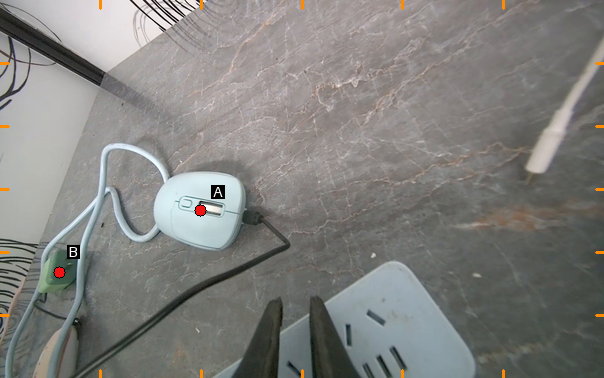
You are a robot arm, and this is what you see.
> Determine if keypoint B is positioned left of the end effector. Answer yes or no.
Yes.
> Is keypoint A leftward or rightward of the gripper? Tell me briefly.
Looks like left.
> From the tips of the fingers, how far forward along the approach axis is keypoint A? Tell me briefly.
74 mm.
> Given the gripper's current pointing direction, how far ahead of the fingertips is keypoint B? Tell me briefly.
I'd say 141 mm.
